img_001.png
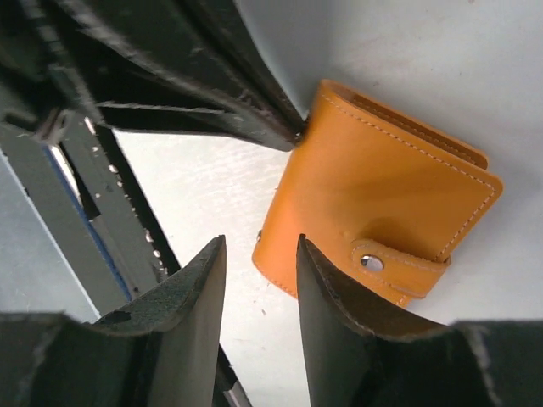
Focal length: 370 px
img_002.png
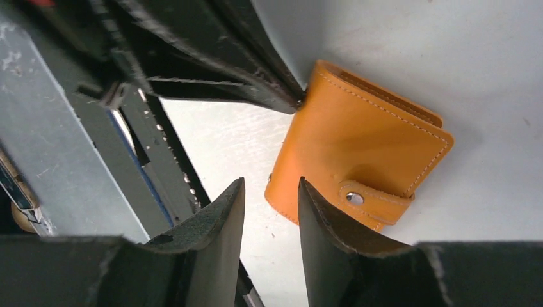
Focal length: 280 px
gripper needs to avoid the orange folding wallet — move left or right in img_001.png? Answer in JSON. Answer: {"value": "left"}
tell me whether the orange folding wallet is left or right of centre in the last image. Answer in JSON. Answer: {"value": "right"}
